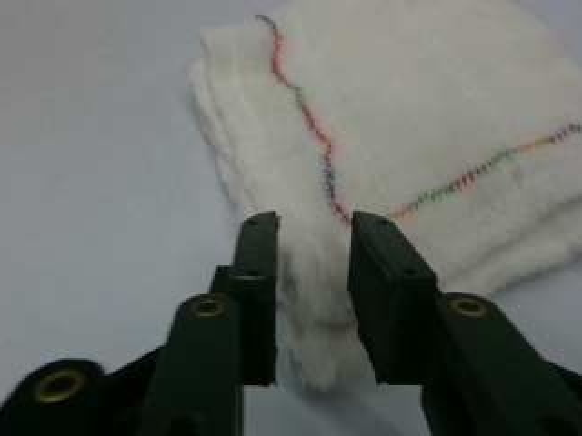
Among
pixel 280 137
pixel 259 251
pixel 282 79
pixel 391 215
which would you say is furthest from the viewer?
pixel 282 79

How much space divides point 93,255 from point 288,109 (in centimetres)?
8.7

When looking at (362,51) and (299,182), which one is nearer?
(299,182)

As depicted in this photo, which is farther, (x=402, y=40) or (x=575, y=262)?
(x=402, y=40)

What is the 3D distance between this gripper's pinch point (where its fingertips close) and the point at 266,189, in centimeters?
2.2

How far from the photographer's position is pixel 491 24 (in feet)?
0.558

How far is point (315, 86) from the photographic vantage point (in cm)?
15.5

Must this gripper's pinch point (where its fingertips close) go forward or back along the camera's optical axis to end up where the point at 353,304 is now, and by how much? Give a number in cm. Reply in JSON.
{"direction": "back", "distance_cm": 2.0}

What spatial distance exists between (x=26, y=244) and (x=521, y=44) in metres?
0.208

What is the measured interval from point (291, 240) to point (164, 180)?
2.68 inches

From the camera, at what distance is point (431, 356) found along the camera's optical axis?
7.1 centimetres

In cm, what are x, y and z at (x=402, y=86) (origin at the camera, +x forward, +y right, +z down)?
(15.1, 4.2, -5.0)

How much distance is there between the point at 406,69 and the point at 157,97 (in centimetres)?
10.5

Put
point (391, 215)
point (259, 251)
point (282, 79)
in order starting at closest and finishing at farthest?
point (259, 251) → point (391, 215) → point (282, 79)

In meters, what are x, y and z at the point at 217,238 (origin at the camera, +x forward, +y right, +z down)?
(0.136, -0.026, 0.007)

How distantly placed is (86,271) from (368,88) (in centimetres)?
12.2

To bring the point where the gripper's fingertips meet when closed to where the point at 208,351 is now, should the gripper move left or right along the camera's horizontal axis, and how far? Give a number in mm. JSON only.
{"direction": "left", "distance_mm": 17}

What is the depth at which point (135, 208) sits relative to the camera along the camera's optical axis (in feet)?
0.469

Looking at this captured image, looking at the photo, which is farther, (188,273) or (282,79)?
(282,79)

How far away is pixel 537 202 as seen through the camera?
109 mm

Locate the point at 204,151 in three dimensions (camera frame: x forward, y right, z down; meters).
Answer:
(0.156, -0.034, -0.026)

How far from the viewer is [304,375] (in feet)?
0.317

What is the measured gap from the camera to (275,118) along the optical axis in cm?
14.6

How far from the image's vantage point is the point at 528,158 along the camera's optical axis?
13.1cm

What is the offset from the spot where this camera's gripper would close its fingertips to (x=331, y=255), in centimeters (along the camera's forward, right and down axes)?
(-0.9, 0.5, 0.3)

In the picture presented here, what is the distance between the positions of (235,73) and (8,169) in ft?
0.323

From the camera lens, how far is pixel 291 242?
0.105m
